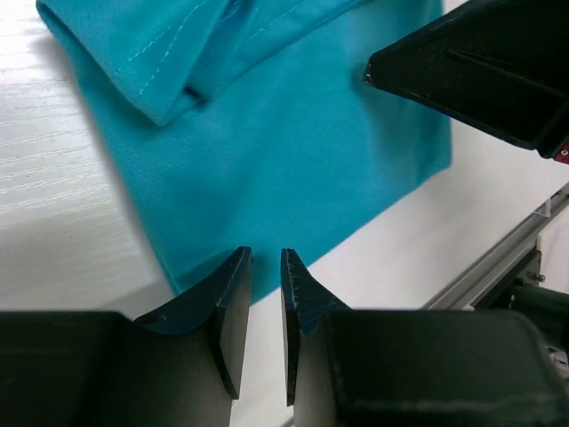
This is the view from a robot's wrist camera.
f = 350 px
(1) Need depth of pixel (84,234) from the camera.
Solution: Approximately 124 mm.
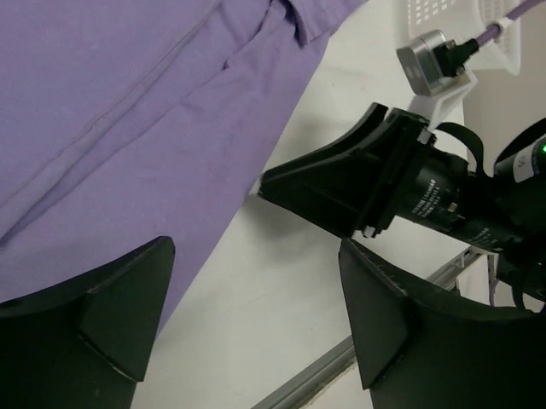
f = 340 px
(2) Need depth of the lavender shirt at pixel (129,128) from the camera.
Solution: Approximately 224 mm.
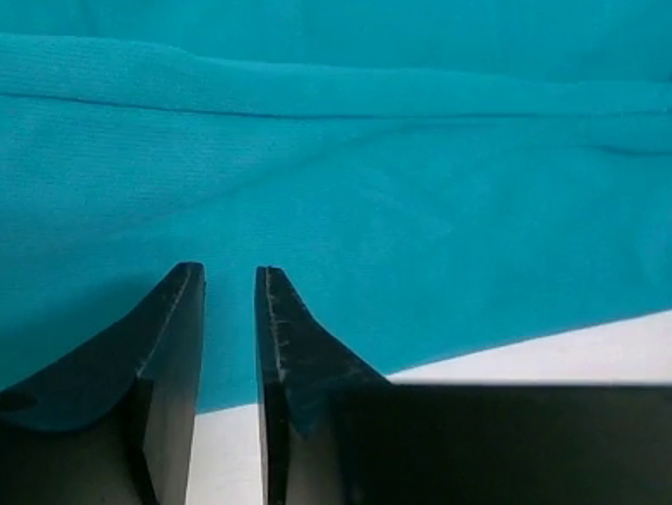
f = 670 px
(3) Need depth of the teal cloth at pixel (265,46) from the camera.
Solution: Approximately 170 mm.
